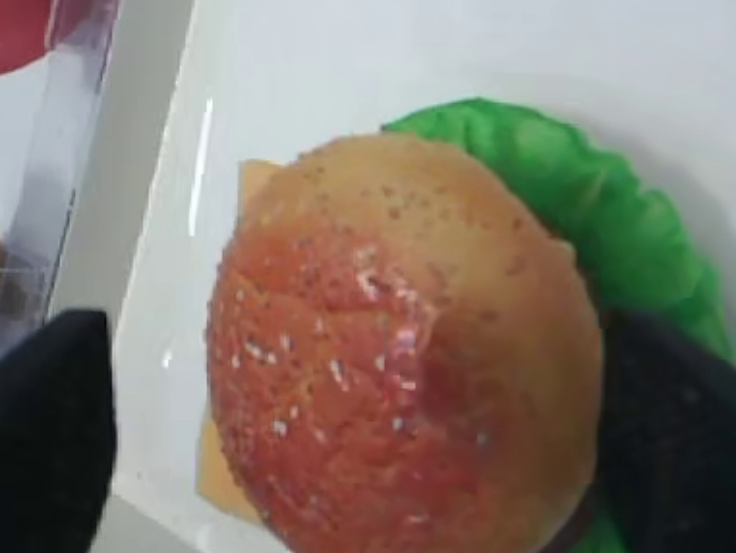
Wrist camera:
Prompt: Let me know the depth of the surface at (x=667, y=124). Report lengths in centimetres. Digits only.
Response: 22.5

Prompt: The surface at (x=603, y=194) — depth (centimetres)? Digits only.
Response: 21.0

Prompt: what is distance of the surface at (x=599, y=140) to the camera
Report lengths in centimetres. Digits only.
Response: 23.4

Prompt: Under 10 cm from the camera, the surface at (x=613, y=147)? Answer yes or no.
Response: No

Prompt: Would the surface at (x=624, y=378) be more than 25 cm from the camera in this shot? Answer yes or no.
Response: No

